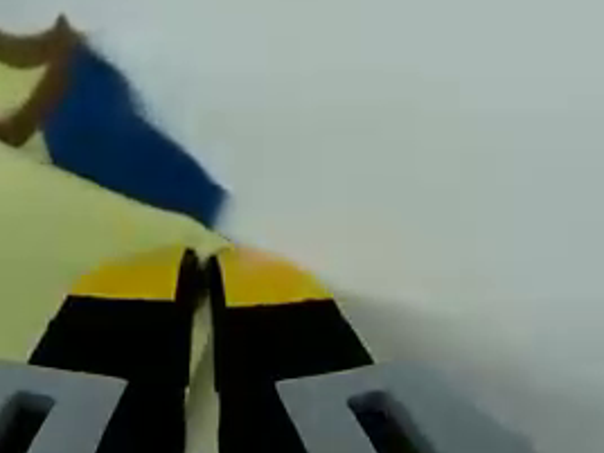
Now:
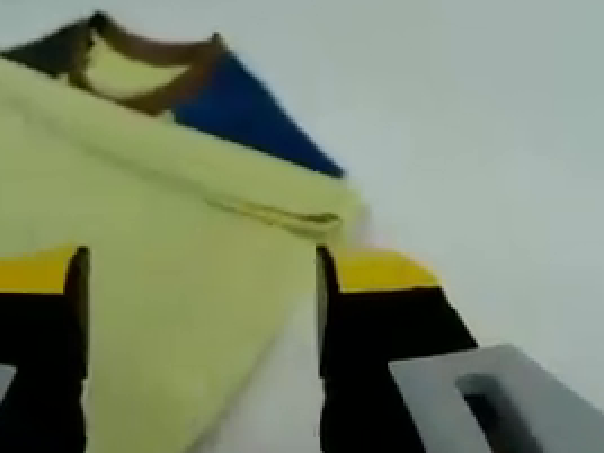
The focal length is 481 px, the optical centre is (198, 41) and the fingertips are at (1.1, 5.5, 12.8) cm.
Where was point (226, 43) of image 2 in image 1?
[73, 26]
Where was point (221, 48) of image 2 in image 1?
[70, 33]
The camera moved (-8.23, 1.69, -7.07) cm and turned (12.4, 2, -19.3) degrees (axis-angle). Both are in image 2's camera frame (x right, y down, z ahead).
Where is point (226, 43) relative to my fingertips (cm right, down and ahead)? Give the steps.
Same point in image 1: (73, 26)
Lens distortion: small
With the camera's turn undone = (73, 26) rotated by (-12.4, -2, 19.3) degrees = (49, 85)
Shift in x = 49 − 226 = -177 px
Pixels from centre = 49 − 198 = -149 px
Depth = (focal length × move right − pixels from centre × move ahead) ÷ shift = (481 × (-8.23) − (-149) × (-7.07)) ÷ (-177) = (-3958.63 − 1053.43) ÷ (-177) = -5012.06 ÷ (-177) = 28.3 cm
Right of the camera = (x − centre x) × depth ÷ focal length = (226 − 198) × 28.3 ÷ 481 = 1.6 cm
Down from the camera = (y − centre y) × depth ÷ focal length = (43 − 41) × 28.3 ÷ 481 = 0.1 cm
From the fingertips = (right, down, depth) − fingertips = (1.6, 0.1, 28.3) − (1.1, 5.5, 12.8) = (0.5, -5.4, 15.5) cm
Between the fingers? no
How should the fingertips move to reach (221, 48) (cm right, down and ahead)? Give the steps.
Same point in image 1: (70, 33)
Lens distortion: small
With the camera's turn undone = (70, 33) rotated by (-12.4, -2, 19.3) degrees = (43, 91)
Shift in x = 43 − 221 = -178 px
Pixels from centre = 43 − 198 = -155 px
Depth = (focal length × move right − pixels from centre × move ahead) ÷ shift = (481 × (-8.23) − (-155) × (-7.07)) ÷ (-178) = (-3958.63 − 1095.85) ÷ (-178) = -5054.48 ÷ (-178) = 28.4 cm
Right of the camera = (x − centre x) × depth ÷ focal length = (221 − 198) × 28.4 ÷ 481 = 1.4 cm
Down from the camera = (y − centre y) × depth ÷ focal length = (48 − 41) × 28.4 ÷ 481 = 0.4 cm
From the fingertips = (right, down, depth) − fingertips = (1.4, 0.4, 28.4) − (1.1, 5.5, 12.8) = (0.3, -5.1, 15.6) cm
Between the fingers? no
